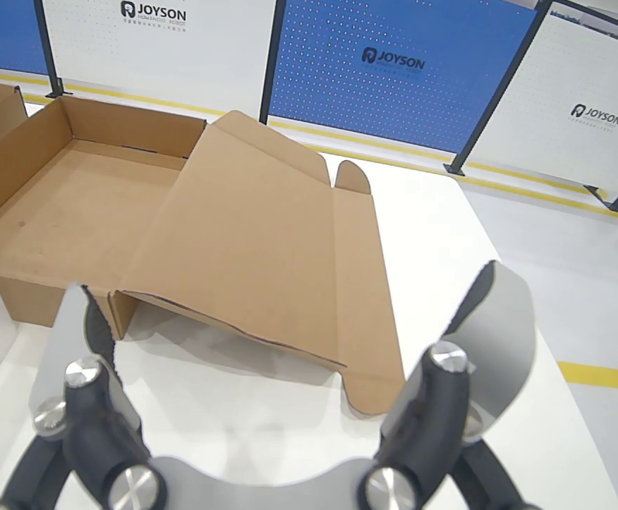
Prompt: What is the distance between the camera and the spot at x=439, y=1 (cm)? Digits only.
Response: 195.6

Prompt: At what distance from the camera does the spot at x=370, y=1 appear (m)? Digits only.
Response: 1.958

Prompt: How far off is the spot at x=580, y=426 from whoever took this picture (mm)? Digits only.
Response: 340

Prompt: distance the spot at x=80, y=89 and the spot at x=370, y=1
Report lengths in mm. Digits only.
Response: 2011

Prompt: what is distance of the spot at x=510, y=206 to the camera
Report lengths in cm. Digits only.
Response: 240.7

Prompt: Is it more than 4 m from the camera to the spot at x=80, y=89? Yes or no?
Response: No

